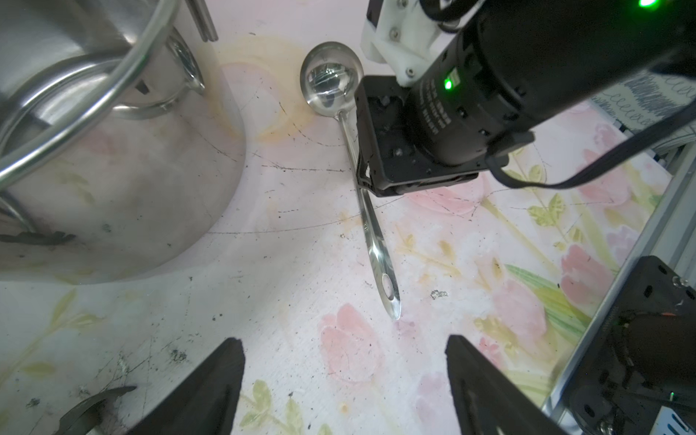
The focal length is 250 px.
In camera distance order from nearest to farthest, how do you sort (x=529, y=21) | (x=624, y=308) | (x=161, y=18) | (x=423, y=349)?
1. (x=529, y=21)
2. (x=161, y=18)
3. (x=423, y=349)
4. (x=624, y=308)

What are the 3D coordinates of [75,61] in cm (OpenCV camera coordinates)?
(-30.0, -16.1, 26.3)

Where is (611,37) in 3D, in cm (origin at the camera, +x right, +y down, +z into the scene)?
(7.7, -4.9, 7.2)

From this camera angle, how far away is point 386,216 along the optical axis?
0.278m

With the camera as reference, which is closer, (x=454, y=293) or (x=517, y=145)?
(x=517, y=145)

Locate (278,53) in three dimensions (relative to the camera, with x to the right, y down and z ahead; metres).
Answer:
(-0.091, -0.202, 0.317)

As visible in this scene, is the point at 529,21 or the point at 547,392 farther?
the point at 547,392

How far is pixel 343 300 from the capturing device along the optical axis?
24.9cm

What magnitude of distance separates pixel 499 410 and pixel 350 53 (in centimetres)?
32.5

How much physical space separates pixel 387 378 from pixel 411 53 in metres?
0.254

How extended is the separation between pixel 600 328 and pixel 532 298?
73 mm

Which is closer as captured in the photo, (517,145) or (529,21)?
(529,21)

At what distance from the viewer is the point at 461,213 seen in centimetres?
28.9

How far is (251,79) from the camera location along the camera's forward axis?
0.992 feet

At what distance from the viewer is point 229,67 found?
0.995ft

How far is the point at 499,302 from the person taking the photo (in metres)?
0.268

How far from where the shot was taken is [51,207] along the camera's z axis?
11.4cm

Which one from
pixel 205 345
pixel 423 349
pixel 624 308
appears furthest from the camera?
pixel 624 308

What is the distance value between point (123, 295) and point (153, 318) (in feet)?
0.115

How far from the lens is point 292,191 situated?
272 millimetres

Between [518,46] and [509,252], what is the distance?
0.249m

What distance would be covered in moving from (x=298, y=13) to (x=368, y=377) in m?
0.431

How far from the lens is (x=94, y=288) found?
0.227 m
